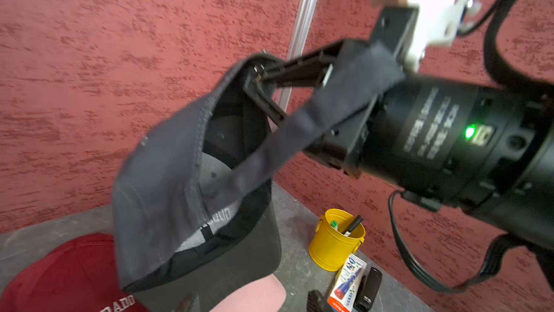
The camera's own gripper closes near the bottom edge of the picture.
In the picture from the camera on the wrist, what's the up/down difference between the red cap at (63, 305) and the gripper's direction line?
You need 161 mm down.
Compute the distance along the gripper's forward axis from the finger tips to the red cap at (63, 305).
Still 109 mm.
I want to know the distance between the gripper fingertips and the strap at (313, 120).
Around 83 mm, I'd say.
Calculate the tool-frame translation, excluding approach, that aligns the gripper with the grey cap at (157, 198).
In the gripper's own frame, pointing the fingers straight at the grey cap at (157, 198) calls for a shift of 97 mm to the left and 20 mm down.
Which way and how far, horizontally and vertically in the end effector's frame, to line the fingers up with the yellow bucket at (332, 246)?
Move 186 mm to the right and 258 mm down.
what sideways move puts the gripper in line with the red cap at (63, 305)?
I'd say 241 mm to the left.
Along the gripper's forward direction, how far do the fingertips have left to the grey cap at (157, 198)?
That'd be 120 mm.
